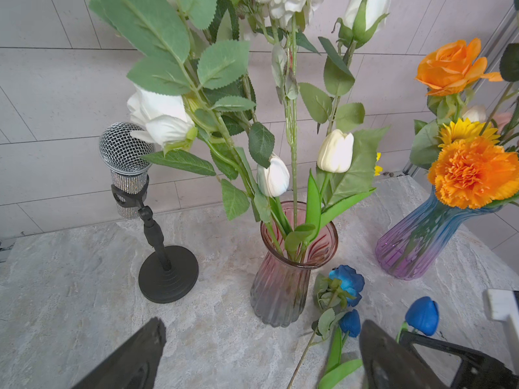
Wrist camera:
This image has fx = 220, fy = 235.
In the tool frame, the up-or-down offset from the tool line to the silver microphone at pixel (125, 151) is three centimetres up.
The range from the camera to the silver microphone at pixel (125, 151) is twenty-two centimetres.
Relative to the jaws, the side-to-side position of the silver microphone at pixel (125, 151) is fourteen centimetres to the left.
